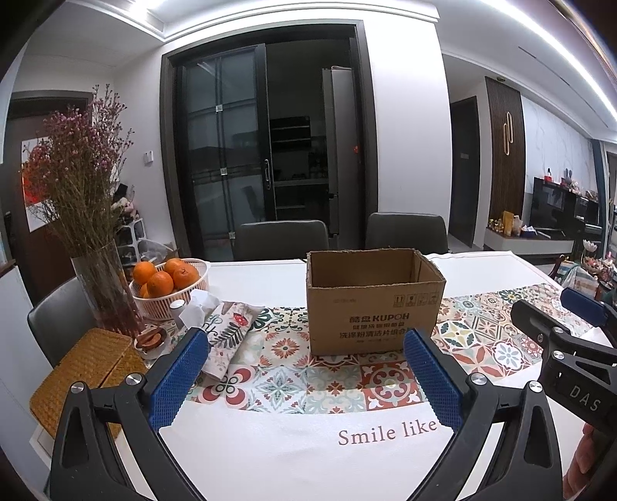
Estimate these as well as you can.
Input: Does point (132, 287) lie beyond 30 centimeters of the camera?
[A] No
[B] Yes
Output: B
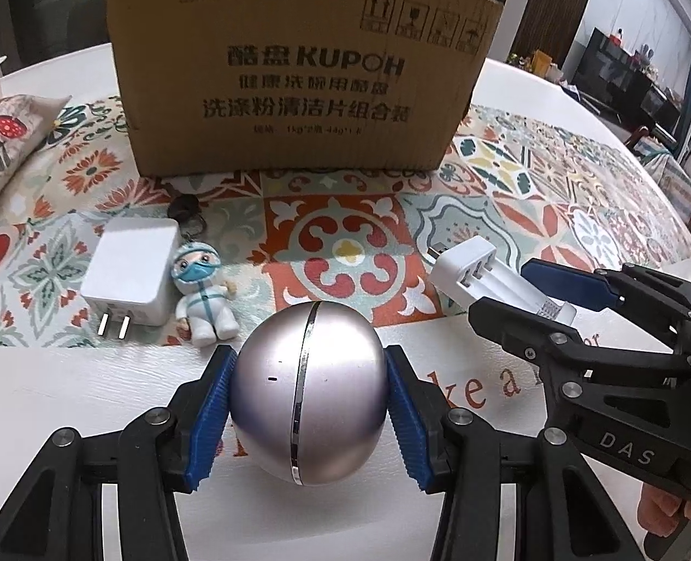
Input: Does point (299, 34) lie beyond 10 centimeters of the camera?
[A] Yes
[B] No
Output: A
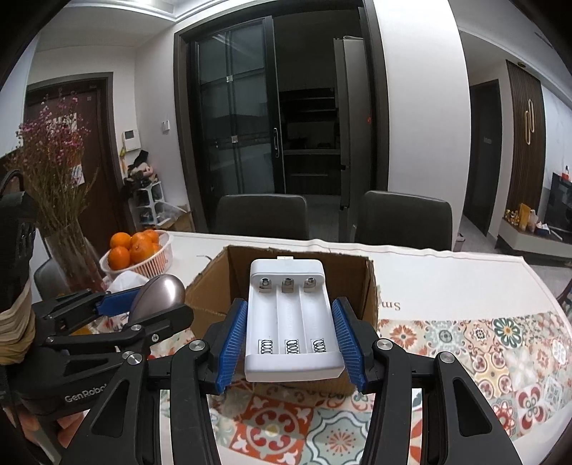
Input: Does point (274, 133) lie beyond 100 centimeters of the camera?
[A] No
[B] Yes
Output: B
